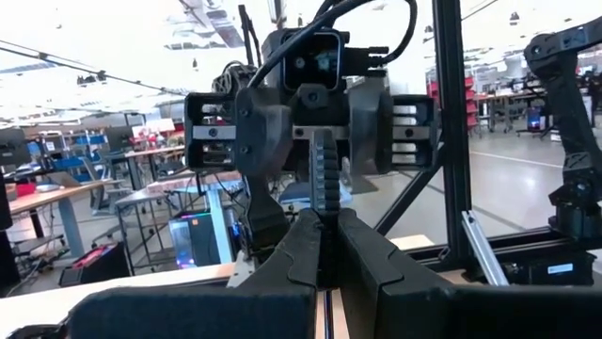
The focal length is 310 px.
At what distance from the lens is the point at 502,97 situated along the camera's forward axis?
532.5 centimetres

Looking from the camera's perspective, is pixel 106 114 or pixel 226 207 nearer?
pixel 226 207

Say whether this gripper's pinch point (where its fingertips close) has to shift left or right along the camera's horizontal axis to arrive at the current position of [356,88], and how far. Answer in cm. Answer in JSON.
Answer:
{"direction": "right", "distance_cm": 2.7}

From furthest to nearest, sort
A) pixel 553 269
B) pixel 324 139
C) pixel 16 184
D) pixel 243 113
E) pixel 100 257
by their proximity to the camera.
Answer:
pixel 16 184, pixel 100 257, pixel 553 269, pixel 243 113, pixel 324 139

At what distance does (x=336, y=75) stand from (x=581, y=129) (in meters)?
0.553

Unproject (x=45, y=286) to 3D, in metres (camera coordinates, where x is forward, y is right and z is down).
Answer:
(2.714, -2.315, 1.032)

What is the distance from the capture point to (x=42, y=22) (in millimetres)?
4060

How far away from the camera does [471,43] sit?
15.658 feet

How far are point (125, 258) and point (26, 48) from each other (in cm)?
384.9

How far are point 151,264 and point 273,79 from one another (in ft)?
9.433

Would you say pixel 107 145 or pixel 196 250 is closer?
pixel 196 250

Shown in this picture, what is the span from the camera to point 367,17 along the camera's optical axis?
14.036 feet

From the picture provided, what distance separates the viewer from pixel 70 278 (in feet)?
6.263

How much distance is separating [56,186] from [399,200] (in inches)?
155.40

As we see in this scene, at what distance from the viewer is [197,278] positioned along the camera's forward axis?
64.2 cm

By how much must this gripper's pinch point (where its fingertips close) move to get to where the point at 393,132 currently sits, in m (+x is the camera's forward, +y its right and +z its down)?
(0.109, 0.055, -0.048)

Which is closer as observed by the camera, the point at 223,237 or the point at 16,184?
the point at 223,237

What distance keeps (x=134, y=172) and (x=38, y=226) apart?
1.303 m

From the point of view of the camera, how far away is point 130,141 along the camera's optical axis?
4.797 metres

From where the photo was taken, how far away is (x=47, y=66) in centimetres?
457.2

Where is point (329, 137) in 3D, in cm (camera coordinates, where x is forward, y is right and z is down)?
(10.9, 1.0, -1.2)

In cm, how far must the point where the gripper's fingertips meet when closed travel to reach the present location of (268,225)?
42.8

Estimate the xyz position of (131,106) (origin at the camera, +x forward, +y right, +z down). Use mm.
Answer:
(5203, -2950, -1118)

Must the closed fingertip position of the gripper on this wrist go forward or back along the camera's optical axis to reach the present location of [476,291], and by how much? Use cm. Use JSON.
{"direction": "back", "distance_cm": 7.4}

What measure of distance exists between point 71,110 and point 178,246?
4131mm

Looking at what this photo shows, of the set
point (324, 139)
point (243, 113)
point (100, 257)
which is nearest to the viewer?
point (324, 139)

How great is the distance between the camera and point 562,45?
0.501m
